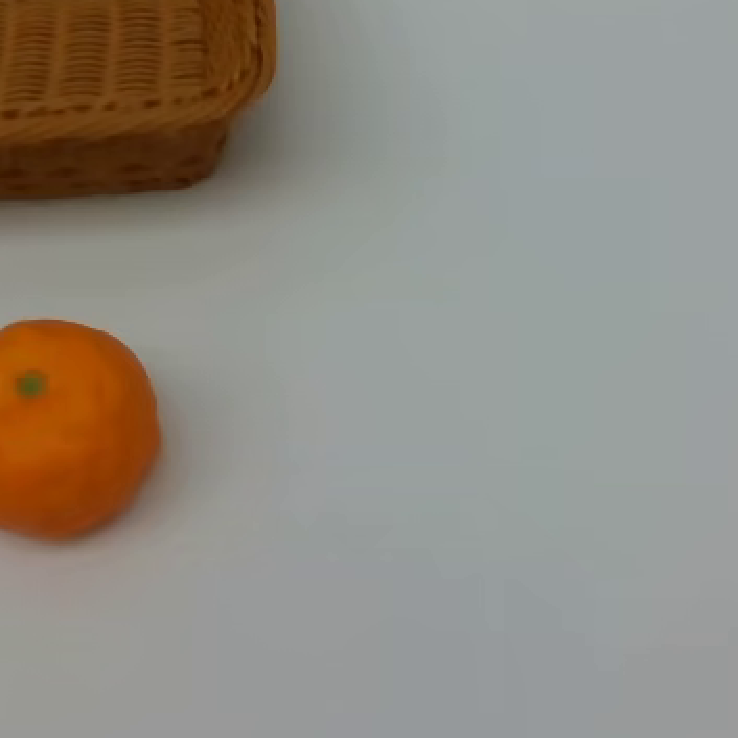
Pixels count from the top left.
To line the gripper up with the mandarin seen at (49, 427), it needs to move 0.093 m left.
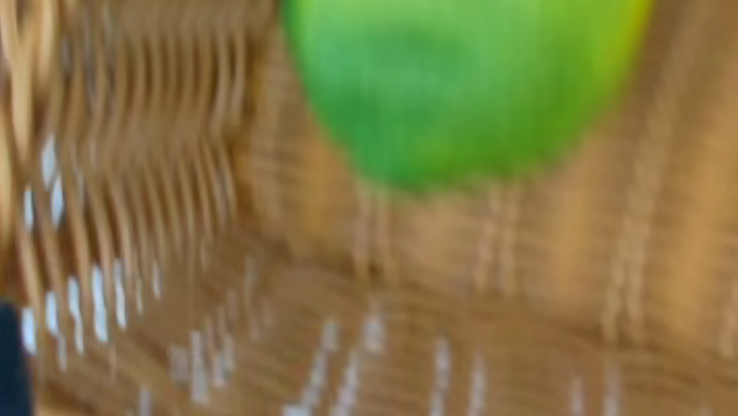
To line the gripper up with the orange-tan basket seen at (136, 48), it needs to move 0.058 m left.
